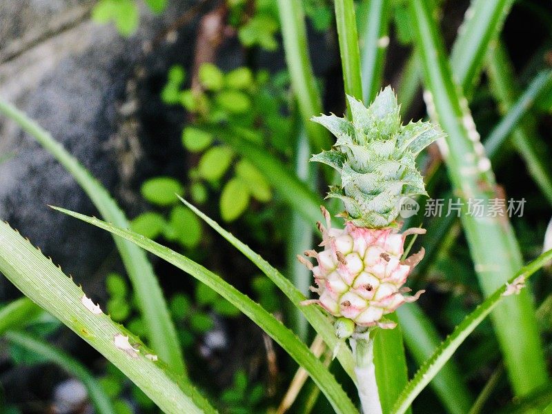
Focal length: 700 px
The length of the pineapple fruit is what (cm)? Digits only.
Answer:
14.4
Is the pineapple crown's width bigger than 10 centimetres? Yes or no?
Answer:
No
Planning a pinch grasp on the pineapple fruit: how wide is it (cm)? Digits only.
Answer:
6.3
